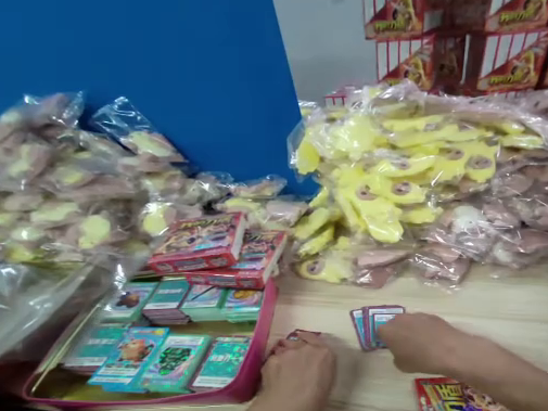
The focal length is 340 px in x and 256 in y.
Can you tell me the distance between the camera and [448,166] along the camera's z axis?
54.1cm

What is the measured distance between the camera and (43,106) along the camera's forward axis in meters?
0.720

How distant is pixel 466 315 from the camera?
43.6 centimetres

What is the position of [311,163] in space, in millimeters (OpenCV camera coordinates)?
(64, -89, 592)

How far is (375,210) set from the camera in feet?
1.767

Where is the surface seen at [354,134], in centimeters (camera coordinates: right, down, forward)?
(13.1, -14.9, 57.4)

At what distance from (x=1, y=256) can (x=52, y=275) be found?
7.7cm

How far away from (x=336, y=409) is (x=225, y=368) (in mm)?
145

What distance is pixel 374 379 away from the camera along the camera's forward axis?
0.342 meters

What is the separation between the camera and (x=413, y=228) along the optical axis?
21.21 inches

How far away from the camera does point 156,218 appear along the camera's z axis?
667 millimetres

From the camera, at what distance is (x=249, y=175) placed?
2.298 feet

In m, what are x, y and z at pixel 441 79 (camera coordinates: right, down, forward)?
(0.563, -0.556, 1.186)

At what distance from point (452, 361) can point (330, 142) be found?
46.2 cm

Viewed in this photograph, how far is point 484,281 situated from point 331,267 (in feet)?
0.807

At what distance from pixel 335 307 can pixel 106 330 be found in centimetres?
33.1

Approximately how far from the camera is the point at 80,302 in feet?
1.778
